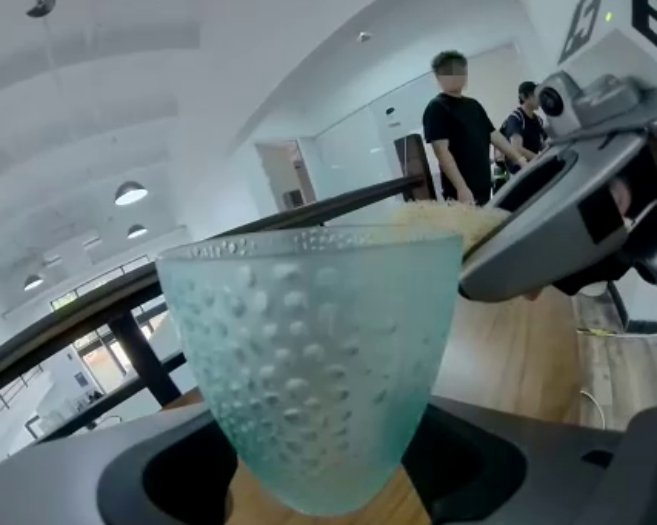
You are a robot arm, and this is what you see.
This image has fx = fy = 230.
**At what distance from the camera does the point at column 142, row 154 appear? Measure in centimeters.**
312.3 cm

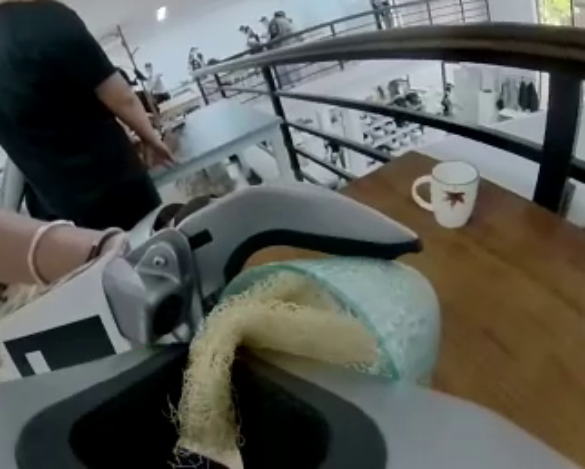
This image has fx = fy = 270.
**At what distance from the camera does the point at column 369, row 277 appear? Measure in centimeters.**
10.5 cm

